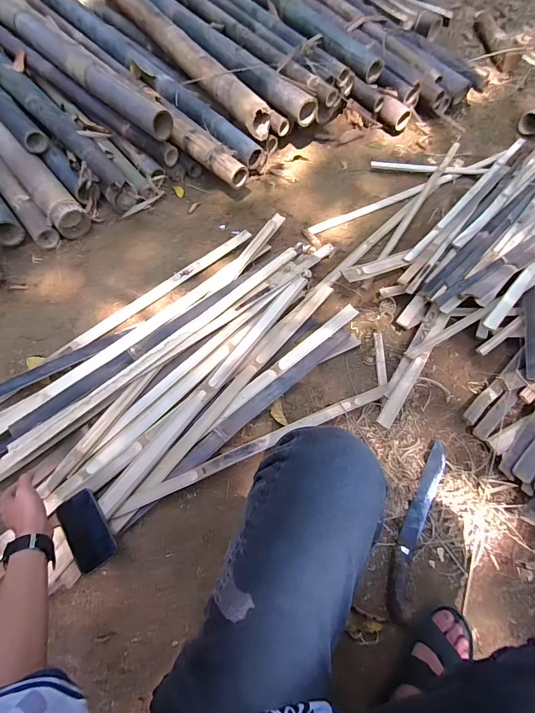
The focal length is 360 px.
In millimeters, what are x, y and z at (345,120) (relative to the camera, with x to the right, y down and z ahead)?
(299, -900, 1381)

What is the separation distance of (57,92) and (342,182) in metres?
1.10

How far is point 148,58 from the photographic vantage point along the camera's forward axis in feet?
4.34

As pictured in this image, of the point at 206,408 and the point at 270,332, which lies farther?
the point at 270,332

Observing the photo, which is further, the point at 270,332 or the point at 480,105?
the point at 480,105

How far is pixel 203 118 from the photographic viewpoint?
47.88 inches

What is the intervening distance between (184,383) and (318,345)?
342 mm

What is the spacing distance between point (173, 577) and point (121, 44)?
181.8cm

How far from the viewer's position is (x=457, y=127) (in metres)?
1.45

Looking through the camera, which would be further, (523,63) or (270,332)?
(523,63)

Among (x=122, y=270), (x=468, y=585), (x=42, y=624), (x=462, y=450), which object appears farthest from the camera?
(x=122, y=270)

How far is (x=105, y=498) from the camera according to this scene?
0.74 metres

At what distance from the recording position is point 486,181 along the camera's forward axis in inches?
48.27

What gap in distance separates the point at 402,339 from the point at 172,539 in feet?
2.36

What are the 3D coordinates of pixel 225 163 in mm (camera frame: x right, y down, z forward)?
(-127, -580, 1087)

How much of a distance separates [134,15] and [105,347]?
1408 millimetres

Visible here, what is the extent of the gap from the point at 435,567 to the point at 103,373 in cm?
82.6

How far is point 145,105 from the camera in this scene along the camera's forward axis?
107.1 centimetres

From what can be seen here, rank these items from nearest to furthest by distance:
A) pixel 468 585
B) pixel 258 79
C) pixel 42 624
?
1. pixel 42 624
2. pixel 468 585
3. pixel 258 79

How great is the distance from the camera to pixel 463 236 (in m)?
1.06

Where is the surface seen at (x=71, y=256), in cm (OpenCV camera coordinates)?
(-58.9, -30.1, 108.7)

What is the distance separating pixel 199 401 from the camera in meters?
0.84

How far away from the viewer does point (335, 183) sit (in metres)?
1.26
